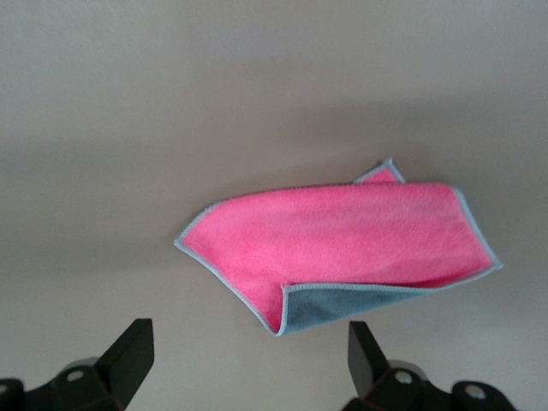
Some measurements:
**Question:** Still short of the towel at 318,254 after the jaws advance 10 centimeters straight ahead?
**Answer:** yes

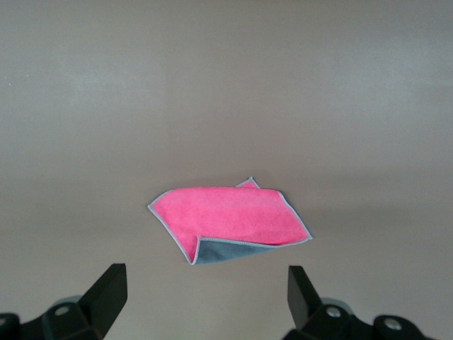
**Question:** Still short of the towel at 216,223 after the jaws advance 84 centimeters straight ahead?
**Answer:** no

